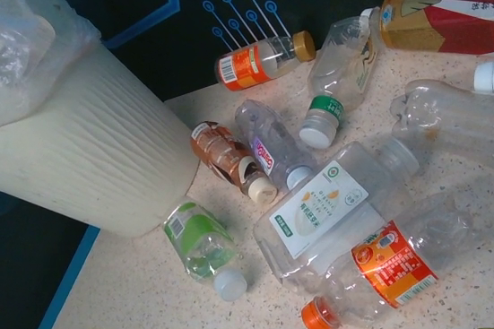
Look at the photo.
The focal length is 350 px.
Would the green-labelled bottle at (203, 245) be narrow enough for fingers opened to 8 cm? yes
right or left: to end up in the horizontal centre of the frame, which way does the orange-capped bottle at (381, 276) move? left
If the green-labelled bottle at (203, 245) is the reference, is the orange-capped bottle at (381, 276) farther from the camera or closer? closer
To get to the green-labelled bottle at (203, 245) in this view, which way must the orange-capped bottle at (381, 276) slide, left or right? left
